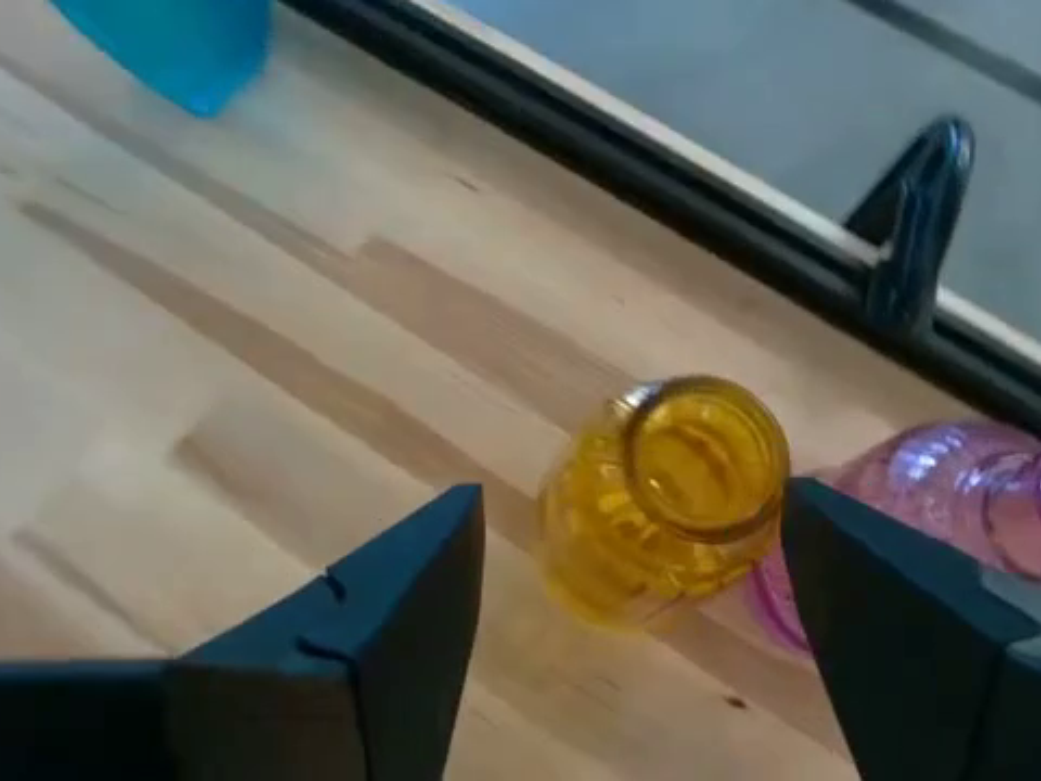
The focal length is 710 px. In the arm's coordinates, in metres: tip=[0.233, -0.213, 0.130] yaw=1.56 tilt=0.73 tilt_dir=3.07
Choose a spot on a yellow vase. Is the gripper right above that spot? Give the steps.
Yellow vase: at (664, 487)
Spot straight below the gripper: (592, 573)
Error right in the picture ≈ 0.012 m
Error up in the picture ≈ 0.014 m
Picture right, in the arm's axes = (cos(yaw), sin(yaw)) = (cos(1.56), sin(1.56)) = (0.011, 1.000)
Picture up, in the arm's axes = (-sin(yaw), cos(yaw)) = (-1.000, 0.011)
Move = error right × picture right + error up × picture up = 0.012 × (0.011, 1.000) + 0.014 × (-1.000, 0.011) = (-0.014, 0.012) m
Goal = tip + move = (0.233, -0.213) + (-0.014, 0.012) = (0.219, -0.201) m
Distance to move = √((-0.014)² + 0.012²) = 0.018 m
Lined up (within 0.02 m)? 0.018 < 0.02, so yes
